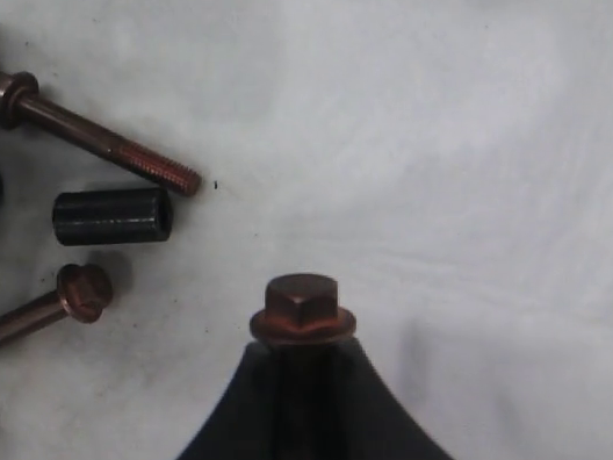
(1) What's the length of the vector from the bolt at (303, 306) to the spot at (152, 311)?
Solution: approx. 10.6 cm
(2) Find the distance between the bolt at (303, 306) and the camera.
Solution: approx. 10.0 cm
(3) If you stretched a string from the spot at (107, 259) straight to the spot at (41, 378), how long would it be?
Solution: approx. 4.7 cm
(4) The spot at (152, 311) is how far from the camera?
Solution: approx. 19.2 cm
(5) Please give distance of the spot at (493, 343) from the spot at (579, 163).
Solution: approx. 6.2 cm
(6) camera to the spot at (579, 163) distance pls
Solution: approx. 17.9 cm
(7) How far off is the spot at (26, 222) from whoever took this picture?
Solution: approx. 19.4 cm
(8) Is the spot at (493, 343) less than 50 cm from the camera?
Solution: yes
